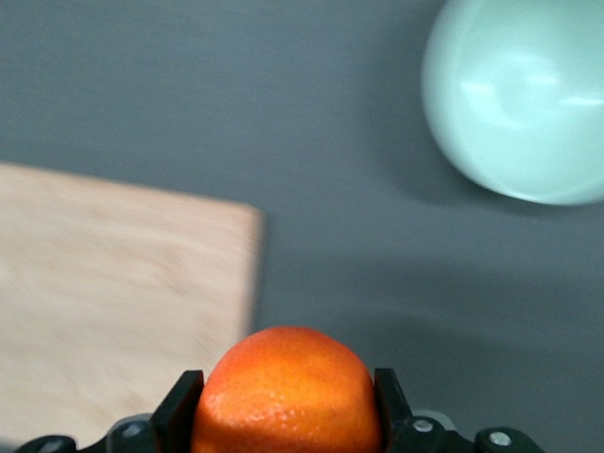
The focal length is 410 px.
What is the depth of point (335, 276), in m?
0.302
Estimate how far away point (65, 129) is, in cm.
28.8
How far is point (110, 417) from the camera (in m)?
0.336
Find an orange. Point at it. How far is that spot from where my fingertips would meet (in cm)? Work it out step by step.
Where the fingertips would meet: pixel (290, 403), depth ~ 16.4 cm
Orange: pixel (287, 418), depth ~ 12.1 cm
Ahead = object depth - fingertip depth = 12.1 - 16.4 = -4.3 cm
Right of the fingertips ~ 0.2 cm
Down from the fingertips ~ -1.2 cm
Distance = sqrt(ahead**2 + right**2 + down**2) = sqrt((-4.3)**2 + 0.2**2 + (-1.2)**2) = 4.5 cm
